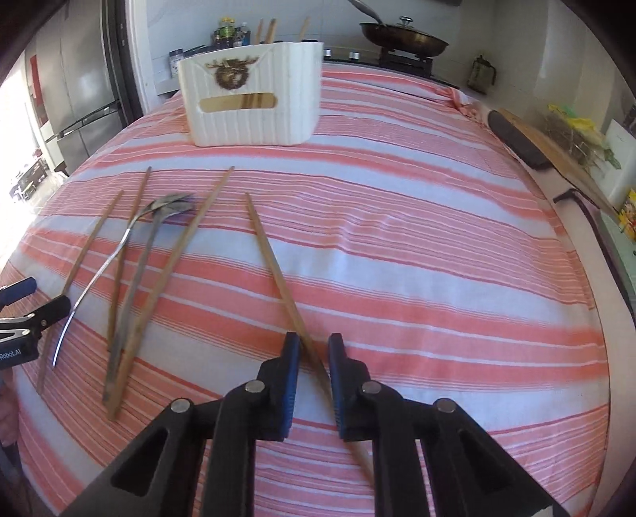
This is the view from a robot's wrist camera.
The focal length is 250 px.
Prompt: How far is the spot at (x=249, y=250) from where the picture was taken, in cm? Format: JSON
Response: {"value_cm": 16.3}

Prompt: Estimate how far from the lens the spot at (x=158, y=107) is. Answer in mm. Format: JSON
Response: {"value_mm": 457}

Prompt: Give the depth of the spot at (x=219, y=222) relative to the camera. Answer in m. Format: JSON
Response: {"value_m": 0.178}

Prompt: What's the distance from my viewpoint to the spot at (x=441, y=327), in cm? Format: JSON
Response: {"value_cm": 13.5}

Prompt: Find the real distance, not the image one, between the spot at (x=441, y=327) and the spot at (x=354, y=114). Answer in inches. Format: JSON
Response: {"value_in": 13.7}

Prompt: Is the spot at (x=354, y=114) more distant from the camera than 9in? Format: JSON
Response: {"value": true}

